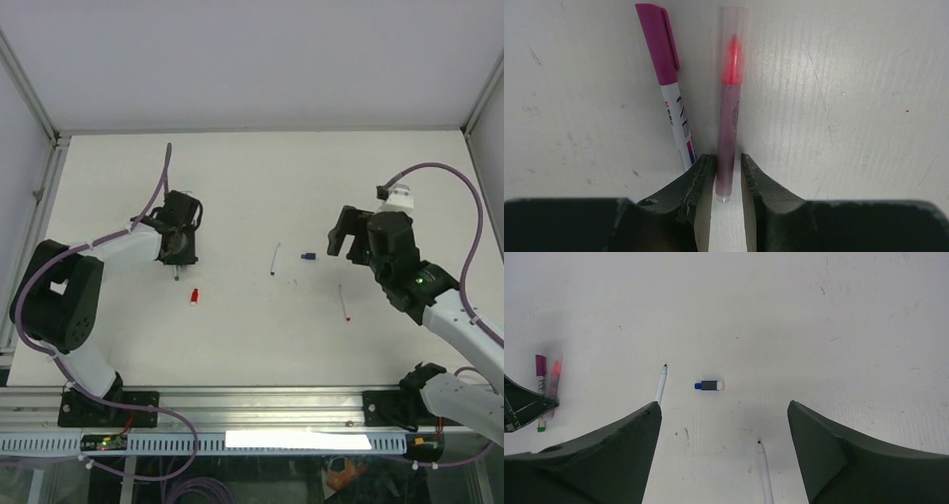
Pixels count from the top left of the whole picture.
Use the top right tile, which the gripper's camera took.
how far do I still have to push forward to be even with the translucent pen cap located at (735, 29) 4 cm
Measure the gap from the fingertips to the pale red-pink pen located at (732, 105). 3 cm
Is the gap between the fingertips and the magenta cap located at (659, 50) smaller than 10 cm? Yes or no? Yes
Is the pointing axis of your fingers within 4 cm of the translucent pen cap located at (735, 29)? Yes or no? No
